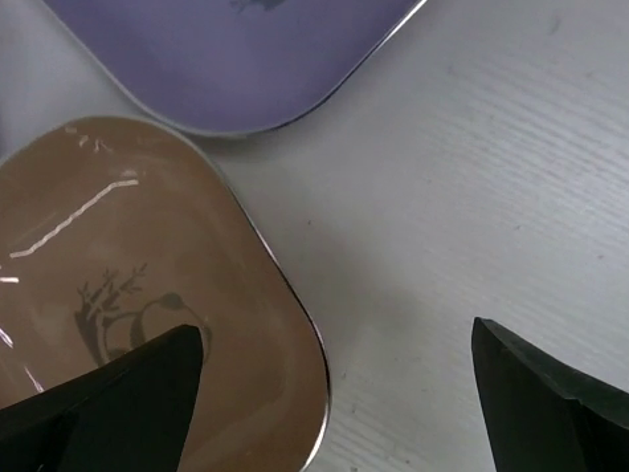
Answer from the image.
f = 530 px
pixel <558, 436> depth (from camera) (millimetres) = 83
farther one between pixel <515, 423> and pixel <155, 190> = pixel <155, 190>
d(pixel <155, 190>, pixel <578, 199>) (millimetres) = 150
